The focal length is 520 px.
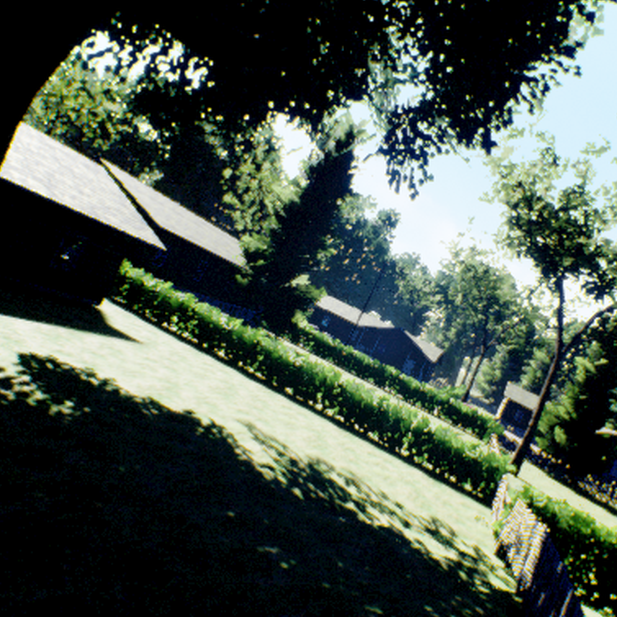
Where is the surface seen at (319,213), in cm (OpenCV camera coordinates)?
(113, -783, 4289)

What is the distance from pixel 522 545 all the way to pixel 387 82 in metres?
18.6

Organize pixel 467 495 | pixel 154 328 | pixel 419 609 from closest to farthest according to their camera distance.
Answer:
pixel 419 609 < pixel 467 495 < pixel 154 328

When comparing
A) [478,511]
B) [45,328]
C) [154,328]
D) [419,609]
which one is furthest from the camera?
[154,328]

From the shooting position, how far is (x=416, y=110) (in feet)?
53.8

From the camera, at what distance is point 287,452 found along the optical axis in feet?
52.3

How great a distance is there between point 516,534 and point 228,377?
13.4 metres

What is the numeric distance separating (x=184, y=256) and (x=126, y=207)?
13775 millimetres

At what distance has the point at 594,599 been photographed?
1390 cm

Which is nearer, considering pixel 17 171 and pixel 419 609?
pixel 419 609

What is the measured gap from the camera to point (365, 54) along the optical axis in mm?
15611

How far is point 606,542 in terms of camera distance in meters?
13.9

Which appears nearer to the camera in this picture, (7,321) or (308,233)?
(7,321)

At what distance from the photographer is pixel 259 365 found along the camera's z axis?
84.4ft

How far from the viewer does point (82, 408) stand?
41.0 feet

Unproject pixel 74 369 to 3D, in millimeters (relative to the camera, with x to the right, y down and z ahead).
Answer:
(-6037, 1560, 14942)

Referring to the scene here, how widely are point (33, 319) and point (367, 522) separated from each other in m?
12.4

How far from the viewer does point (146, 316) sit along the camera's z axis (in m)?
28.3

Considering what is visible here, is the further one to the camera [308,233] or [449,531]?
[308,233]

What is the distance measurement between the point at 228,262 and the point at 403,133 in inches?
1141

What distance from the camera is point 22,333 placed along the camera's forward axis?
16061mm

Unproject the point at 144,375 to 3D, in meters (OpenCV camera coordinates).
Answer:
(-4.96, 2.05, 17.32)

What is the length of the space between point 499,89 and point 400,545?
11.6 m
